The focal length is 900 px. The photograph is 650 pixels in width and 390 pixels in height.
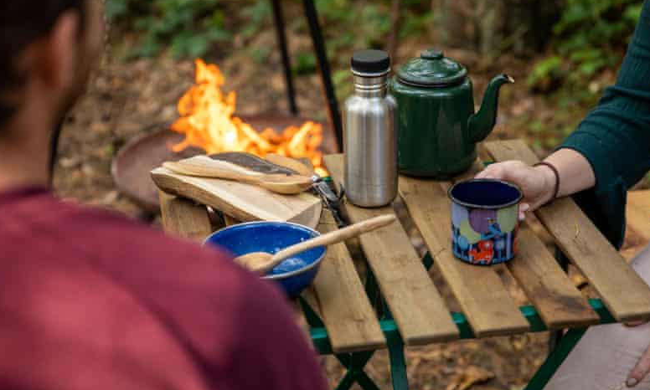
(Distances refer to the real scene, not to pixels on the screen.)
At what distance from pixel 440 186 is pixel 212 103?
1.28 m

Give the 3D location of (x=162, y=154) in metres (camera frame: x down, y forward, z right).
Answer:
(-0.13, 2.97, -0.53)

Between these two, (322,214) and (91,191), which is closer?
(322,214)

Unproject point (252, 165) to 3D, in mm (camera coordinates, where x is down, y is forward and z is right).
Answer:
(-62, 1882, -151)

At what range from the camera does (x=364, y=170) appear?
1744 mm

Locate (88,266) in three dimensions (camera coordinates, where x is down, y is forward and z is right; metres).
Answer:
(0.06, 0.75, -0.20)

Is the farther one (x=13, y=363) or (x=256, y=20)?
(x=256, y=20)

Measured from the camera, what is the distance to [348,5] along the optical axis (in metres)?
5.26

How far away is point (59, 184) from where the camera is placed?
410 cm

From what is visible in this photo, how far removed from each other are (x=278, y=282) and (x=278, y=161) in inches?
22.9

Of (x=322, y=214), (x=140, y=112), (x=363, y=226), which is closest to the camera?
(x=363, y=226)

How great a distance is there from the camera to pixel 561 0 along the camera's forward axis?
4398 mm

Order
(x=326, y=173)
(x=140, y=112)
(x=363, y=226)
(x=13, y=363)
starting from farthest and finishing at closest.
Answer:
(x=140, y=112) → (x=326, y=173) → (x=363, y=226) → (x=13, y=363)

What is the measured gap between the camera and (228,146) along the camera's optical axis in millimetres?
2790

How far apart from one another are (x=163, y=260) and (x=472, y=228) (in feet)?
2.78

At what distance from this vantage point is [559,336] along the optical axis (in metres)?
2.12

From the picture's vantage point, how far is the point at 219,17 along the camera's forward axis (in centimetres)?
546

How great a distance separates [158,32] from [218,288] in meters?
4.84

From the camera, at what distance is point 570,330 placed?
1474 mm

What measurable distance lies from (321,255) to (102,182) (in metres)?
2.79

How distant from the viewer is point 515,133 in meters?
4.04

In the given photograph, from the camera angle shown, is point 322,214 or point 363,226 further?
point 322,214

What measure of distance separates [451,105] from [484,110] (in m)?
0.07
